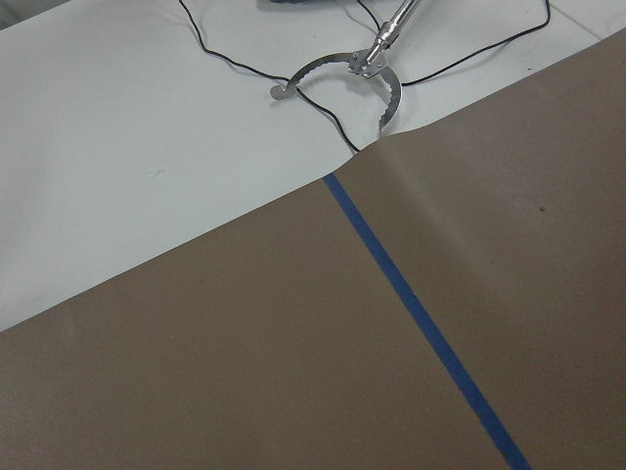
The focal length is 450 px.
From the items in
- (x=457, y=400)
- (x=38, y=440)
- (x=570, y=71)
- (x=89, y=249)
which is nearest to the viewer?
(x=457, y=400)

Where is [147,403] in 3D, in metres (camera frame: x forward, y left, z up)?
(0.309, 0.113, -0.113)

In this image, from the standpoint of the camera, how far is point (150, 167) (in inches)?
22.26

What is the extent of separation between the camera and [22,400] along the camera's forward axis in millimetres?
324

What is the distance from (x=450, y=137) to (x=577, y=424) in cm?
23.0

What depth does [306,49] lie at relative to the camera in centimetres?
63.6

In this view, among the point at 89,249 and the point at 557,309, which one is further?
the point at 89,249

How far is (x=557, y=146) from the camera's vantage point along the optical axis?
1.183ft

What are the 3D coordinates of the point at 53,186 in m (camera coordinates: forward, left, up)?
(0.576, 0.330, 0.065)

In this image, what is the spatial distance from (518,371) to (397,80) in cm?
37.8

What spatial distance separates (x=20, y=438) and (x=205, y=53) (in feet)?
1.78

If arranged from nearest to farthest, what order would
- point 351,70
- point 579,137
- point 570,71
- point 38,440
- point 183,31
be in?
point 38,440
point 579,137
point 570,71
point 351,70
point 183,31

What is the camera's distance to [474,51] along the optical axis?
1.915 feet

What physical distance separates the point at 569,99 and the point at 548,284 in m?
0.18

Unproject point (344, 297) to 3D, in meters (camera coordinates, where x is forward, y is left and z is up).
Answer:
(0.325, -0.022, -0.042)

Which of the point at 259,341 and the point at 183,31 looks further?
the point at 183,31

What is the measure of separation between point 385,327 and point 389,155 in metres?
0.15

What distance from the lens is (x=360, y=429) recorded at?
27.9 centimetres

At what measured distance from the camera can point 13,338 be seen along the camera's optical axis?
352 mm

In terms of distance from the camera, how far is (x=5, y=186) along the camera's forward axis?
59.0 centimetres

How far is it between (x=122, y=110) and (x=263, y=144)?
226 mm

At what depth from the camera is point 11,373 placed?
1.105ft

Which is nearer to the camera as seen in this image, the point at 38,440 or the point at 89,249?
the point at 38,440
